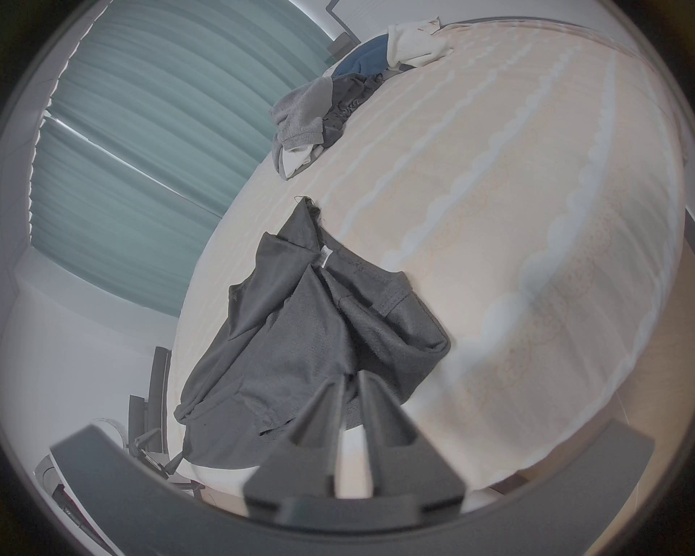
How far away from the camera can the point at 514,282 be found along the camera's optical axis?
77 millimetres

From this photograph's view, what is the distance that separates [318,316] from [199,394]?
0.35m

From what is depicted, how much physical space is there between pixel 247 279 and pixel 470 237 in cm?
29.8

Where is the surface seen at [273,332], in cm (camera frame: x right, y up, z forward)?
(-7.1, -5.3, 17.0)

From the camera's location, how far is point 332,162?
0.28 meters

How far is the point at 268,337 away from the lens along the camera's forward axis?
0.17 meters

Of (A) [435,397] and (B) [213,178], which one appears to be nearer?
(A) [435,397]

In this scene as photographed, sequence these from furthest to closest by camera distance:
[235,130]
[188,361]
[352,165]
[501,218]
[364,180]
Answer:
[235,130] → [188,361] → [352,165] → [364,180] → [501,218]

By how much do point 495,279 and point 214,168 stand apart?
5.925ft

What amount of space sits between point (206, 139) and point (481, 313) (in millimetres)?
1806

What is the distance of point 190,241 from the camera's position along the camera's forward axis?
4.866ft

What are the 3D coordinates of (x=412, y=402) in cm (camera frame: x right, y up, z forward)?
(3.6, -6.8, 8.8)

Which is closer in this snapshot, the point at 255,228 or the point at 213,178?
the point at 255,228

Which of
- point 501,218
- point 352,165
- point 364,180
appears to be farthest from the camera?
point 352,165

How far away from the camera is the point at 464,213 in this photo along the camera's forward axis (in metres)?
0.11

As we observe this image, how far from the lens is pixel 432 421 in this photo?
7.8cm

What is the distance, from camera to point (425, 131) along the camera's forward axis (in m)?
0.17

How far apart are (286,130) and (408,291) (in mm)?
370

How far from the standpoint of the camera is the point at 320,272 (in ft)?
0.55

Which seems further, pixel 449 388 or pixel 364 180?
pixel 364 180

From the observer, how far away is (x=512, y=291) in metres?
0.08

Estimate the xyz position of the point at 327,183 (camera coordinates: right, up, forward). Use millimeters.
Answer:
(-28, 135, 252)

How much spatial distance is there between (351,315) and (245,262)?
316 mm
